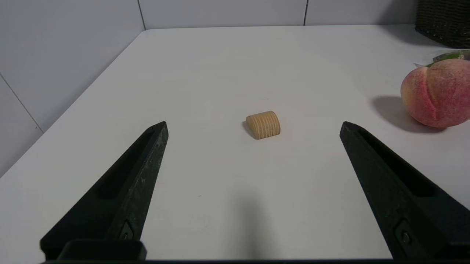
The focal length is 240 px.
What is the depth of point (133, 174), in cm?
8.8
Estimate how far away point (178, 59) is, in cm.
47.4
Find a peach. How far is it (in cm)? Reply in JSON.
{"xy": [437, 94], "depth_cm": 26.7}
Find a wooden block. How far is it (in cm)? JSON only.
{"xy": [263, 124], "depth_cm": 29.0}
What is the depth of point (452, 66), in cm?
26.2
